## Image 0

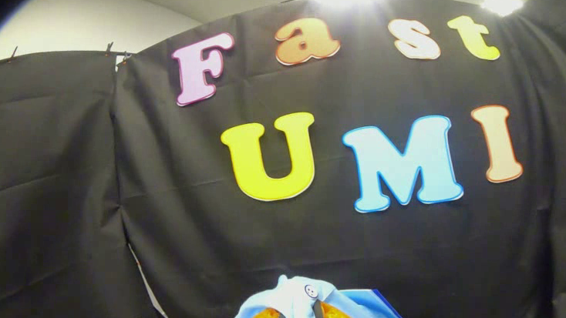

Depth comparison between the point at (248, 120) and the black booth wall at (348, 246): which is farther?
The point at (248, 120).

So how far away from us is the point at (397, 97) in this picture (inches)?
~29.3 inches.

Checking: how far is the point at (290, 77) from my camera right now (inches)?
~33.8 inches.

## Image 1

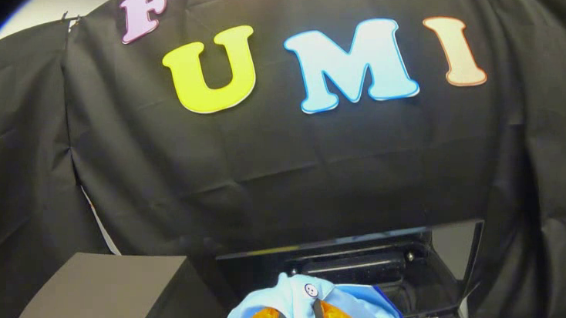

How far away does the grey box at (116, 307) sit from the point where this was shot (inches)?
~8.7 inches.

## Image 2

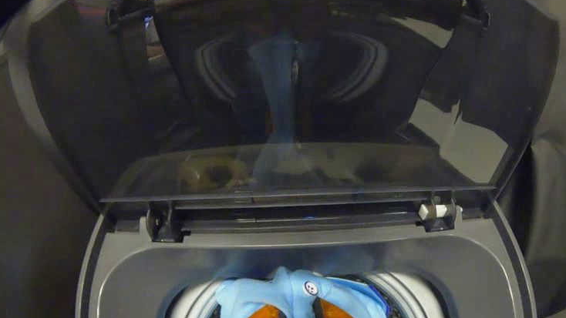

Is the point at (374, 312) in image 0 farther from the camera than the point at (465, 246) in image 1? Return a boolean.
False

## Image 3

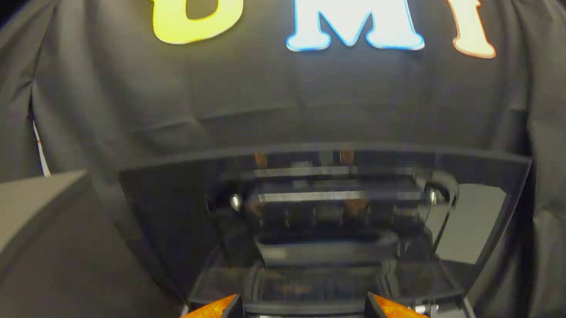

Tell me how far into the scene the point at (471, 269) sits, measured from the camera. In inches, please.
~7.6 inches.

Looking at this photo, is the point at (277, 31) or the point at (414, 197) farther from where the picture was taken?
The point at (277, 31).

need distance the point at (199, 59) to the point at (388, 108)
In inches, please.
~21.0 inches.

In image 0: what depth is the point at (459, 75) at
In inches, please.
~27.0 inches.

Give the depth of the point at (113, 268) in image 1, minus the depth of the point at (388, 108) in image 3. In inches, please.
-11.5 inches.

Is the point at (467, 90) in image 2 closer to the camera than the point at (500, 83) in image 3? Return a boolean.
True

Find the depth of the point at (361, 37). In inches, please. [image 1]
~25.8 inches.

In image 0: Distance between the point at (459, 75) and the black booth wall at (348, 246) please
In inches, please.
~31.3 inches.

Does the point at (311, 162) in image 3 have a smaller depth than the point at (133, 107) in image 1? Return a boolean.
True

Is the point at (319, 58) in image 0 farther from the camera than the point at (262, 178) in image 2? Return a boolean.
True

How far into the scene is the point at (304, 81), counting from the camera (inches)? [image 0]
~33.2 inches.

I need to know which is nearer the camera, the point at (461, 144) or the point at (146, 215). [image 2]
The point at (461, 144).

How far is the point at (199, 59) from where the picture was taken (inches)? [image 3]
~24.8 inches.

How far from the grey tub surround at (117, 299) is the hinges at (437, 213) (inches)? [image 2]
~10.8 inches.

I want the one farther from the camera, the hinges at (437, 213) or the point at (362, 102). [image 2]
The hinges at (437, 213).

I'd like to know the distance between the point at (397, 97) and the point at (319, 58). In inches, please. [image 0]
~12.2 inches.

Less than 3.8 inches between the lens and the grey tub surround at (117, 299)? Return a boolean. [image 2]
False

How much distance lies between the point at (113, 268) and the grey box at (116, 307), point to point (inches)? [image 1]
~5.1 inches.

